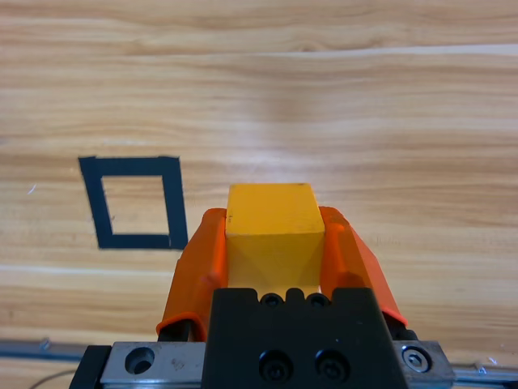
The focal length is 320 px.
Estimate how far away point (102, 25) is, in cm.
26.1
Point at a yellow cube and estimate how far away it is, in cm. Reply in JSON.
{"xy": [276, 230], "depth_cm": 12.6}
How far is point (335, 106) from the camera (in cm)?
26.9
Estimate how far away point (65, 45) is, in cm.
26.9
